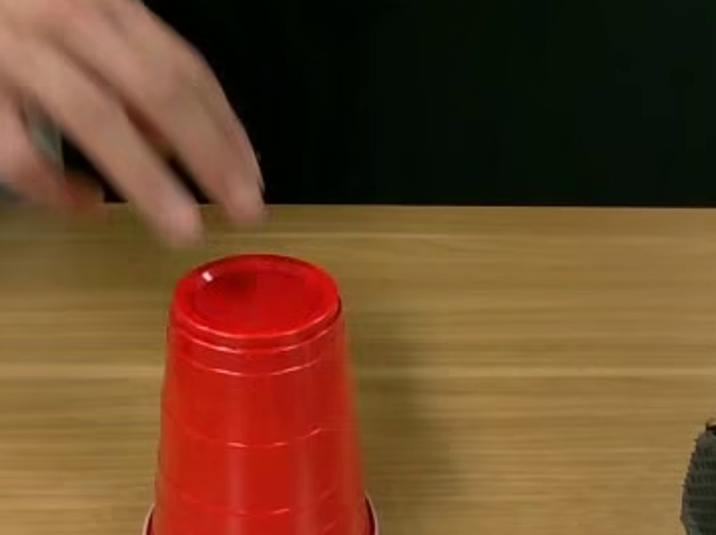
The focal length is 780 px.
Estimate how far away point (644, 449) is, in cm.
37.6
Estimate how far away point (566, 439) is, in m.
0.382
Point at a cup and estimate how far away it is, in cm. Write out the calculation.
Location: (261, 531)
Endpoints: (160, 429), (358, 452)
Span in pixels = √((358 − 160)² + (452 − 429)²) = 199 px
True span ≈ 7.6 cm
Depth = focal length × true span ÷ span in pixels = 780 × 7.6 ÷ 199 = 29.8 cm
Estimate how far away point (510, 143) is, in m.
0.857
